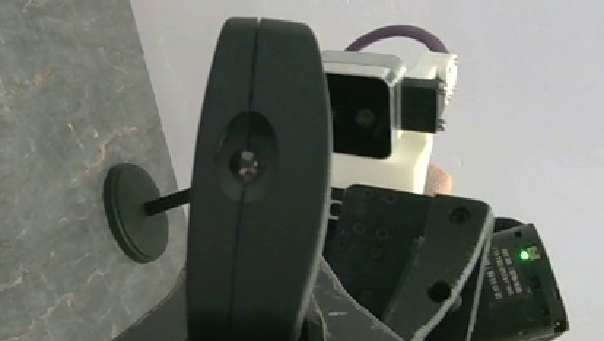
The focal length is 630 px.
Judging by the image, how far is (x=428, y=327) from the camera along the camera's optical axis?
0.212 metres

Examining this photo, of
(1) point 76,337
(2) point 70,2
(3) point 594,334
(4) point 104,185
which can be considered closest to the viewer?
(1) point 76,337

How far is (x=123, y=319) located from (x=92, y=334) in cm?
6.1

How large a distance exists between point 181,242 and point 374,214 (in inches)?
23.05

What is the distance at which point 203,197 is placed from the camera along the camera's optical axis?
72mm

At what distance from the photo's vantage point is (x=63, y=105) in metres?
0.631

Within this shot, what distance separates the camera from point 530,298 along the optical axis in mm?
303

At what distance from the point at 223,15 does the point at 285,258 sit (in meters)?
0.892

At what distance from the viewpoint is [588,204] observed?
809mm

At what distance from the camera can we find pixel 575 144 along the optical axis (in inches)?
32.02

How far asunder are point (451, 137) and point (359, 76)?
0.605 meters

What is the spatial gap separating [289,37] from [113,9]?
804mm

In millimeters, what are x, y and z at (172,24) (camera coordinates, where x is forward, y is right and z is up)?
(939, -196, 221)

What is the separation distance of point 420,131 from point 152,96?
25.23 inches

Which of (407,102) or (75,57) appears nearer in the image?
(407,102)

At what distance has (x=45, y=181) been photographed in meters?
0.564

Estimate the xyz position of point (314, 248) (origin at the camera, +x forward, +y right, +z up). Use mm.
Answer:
(73, 1, -9)

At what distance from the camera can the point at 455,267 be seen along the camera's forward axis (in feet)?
0.740

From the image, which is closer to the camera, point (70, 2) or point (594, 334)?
point (70, 2)

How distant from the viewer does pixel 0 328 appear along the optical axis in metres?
0.458

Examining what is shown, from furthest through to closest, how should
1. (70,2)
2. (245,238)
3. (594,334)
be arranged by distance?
(594,334) → (70,2) → (245,238)

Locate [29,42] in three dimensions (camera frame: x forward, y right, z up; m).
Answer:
(0.604, -0.268, 0.126)

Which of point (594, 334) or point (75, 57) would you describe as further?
point (594, 334)
